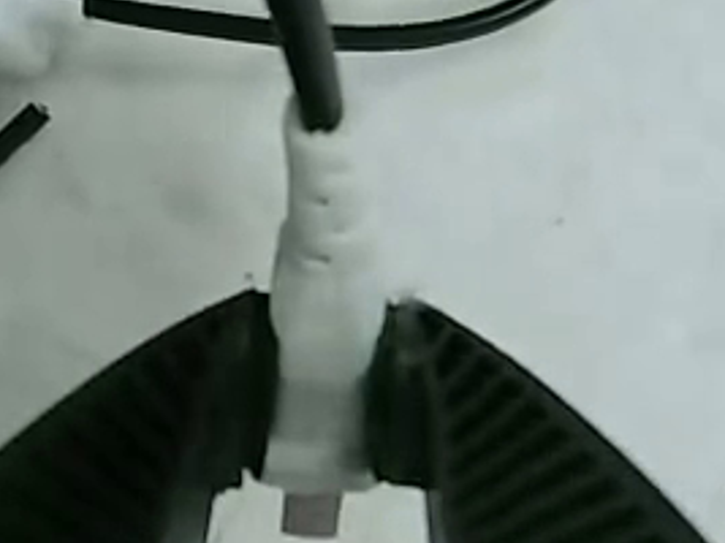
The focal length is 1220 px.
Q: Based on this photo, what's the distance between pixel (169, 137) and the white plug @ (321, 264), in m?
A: ~0.073 metres
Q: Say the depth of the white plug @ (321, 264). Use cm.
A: Around 12.1 centimetres.
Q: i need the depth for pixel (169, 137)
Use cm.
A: Approximately 18.7 centimetres.
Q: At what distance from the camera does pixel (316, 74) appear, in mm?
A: Looks like 104 millimetres.
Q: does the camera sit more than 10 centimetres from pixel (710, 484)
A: yes
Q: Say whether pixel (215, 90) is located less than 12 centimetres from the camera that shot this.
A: no
